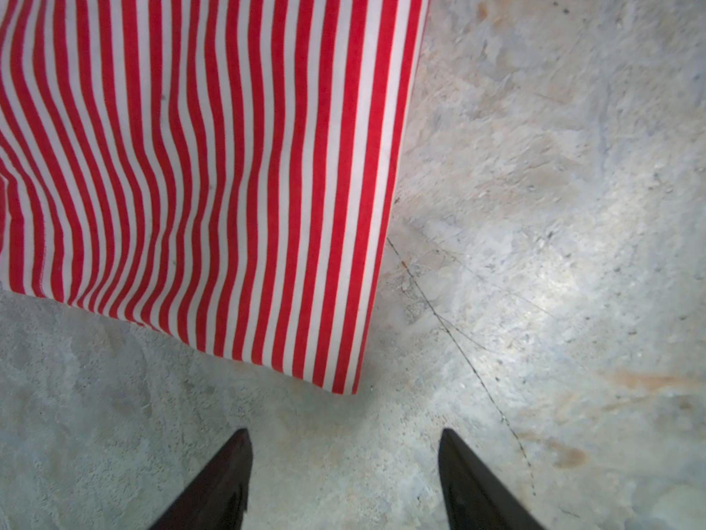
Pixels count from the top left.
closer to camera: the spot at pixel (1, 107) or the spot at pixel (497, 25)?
the spot at pixel (497, 25)
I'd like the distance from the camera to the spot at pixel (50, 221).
157 millimetres
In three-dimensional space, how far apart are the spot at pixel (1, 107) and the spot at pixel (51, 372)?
140 millimetres
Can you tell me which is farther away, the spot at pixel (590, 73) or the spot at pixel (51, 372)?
the spot at pixel (51, 372)
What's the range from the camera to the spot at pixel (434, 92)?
118 millimetres
